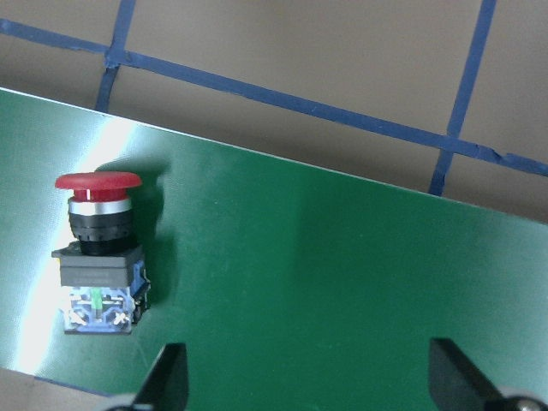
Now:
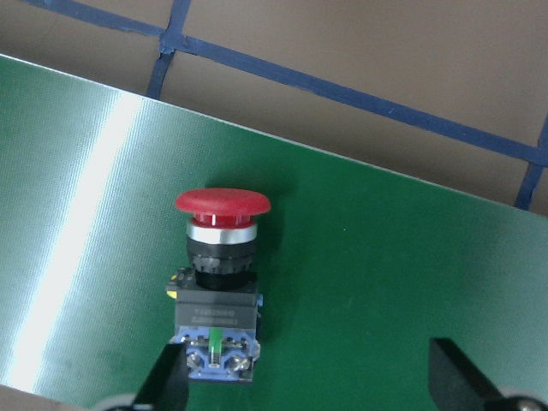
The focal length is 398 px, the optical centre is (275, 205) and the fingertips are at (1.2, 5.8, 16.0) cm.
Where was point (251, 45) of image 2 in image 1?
[186, 57]
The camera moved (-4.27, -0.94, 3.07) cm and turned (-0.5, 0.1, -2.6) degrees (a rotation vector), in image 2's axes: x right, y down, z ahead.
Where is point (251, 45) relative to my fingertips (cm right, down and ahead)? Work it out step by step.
In image 1: (186, 57)
Lens distortion: small
With the camera's turn undone = (186, 57) rotated by (0.5, -0.1, 2.6) degrees = (192, 49)
Shift in x = 192 − 251 = -59 px
Pixels from centre = 192 − 275 = -83 px
Depth = (focal length × move right − pixels from centre × move ahead) / shift = (398 × (-4.27) − (-83) × 3.07) / (-59) = (-1699.46 − (-254.81)) / (-59) = -1444.65 / (-59) = 24.5 cm
Right of the camera = (x − centre x) × depth / focal length = (251 − 275) × 24.5 / 398 = -1.5 cm
Down from the camera = (y − centre y) × depth / focal length = (45 − 205) × 24.5 / 398 = -9.8 cm
Offset = (right, down, depth) − fingertips = (-1.5, -9.8, 24.5) − (1.2, 5.8, 16.0) = (-2.7, -15.6, 8.5) cm
Between the fingers? no
